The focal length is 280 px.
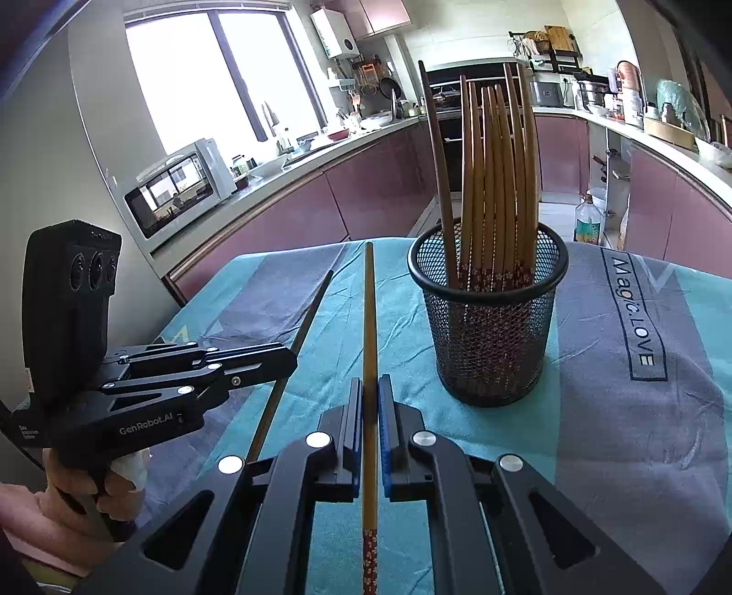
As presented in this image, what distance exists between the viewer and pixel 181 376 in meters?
0.108

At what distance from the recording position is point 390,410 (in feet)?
0.304

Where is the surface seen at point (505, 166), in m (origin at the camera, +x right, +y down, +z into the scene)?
(0.085, -0.092, 0.139)

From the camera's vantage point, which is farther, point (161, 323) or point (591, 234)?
point (591, 234)

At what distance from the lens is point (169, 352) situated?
0.469ft

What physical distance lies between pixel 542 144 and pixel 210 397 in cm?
232.5

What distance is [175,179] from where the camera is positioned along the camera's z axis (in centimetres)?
64.6

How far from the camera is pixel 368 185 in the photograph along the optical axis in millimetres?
1305

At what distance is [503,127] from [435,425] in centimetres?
20.0

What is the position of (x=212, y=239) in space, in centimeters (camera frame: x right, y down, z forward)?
(-41.6, -20.8, 65.4)

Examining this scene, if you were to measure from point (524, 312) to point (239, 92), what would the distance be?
1.945 m

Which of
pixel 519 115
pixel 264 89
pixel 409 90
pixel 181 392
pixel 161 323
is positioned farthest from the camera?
pixel 409 90

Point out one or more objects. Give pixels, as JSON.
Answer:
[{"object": "lighter chopstick", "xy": [369, 329]}, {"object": "mesh holder", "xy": [490, 329]}]

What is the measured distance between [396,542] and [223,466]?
116 millimetres

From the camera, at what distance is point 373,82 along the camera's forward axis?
1911 mm

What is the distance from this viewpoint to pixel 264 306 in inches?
13.66

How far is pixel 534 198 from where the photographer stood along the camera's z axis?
129 millimetres

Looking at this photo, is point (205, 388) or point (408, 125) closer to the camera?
point (205, 388)
